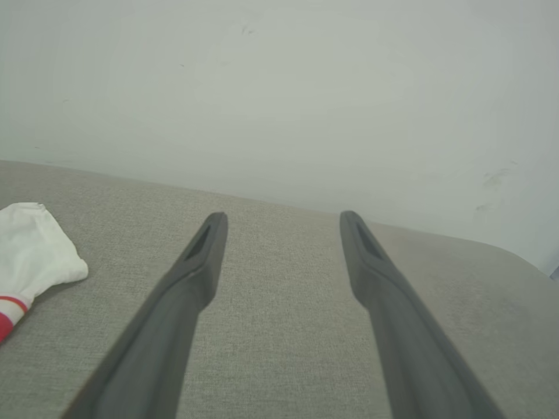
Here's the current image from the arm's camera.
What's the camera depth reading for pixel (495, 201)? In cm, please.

The distance between the lens and pixel (495, 201) is 79.4cm.

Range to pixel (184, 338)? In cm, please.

Relative to the camera, pixel (184, 338) sits at a depth of 7.2cm.

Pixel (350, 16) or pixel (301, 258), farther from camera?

Ranking pixel (350, 16) and pixel (301, 258) by depth, the farther comes out as pixel (350, 16).

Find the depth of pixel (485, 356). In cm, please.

From where the picture was taken, pixel (485, 356) is about 29.9cm away.

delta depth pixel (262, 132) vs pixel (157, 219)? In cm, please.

The depth of pixel (262, 132) minus the depth of pixel (157, 219) comes out to 26.2cm.

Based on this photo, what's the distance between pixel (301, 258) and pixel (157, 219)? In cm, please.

Pixel (301, 258) and pixel (157, 219) sit about 18.6cm from each other.

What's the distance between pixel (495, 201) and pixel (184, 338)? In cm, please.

Straight-line distance, pixel (495, 201) to pixel (184, 338): 97.8cm.

